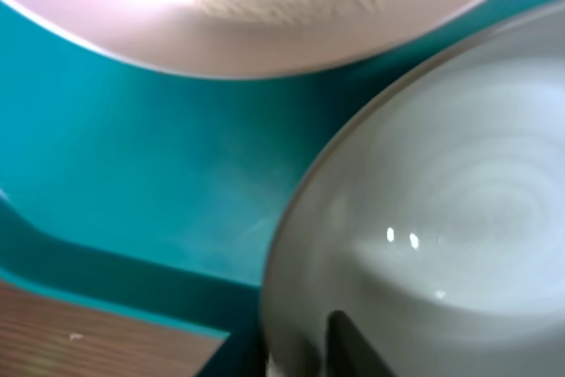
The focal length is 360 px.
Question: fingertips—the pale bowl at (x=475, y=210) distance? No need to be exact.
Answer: ~0.06 m

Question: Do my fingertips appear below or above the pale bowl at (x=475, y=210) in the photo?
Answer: below

